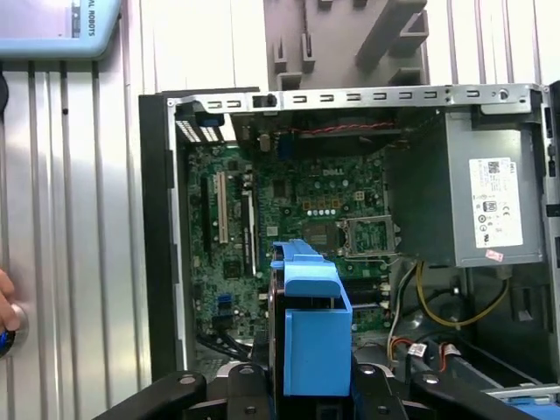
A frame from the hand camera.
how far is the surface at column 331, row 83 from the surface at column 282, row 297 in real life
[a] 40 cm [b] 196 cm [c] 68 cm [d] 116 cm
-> [a] 40 cm
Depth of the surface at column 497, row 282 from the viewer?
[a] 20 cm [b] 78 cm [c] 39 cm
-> [c] 39 cm
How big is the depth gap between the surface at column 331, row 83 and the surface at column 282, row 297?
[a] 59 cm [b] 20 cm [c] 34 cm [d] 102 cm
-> [c] 34 cm
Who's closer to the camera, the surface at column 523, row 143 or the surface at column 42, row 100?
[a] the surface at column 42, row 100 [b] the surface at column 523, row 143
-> [b] the surface at column 523, row 143
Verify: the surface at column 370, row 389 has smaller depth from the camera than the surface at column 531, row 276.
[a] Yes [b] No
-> [a] Yes
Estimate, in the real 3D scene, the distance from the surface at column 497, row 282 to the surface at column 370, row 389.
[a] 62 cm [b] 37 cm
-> [b] 37 cm
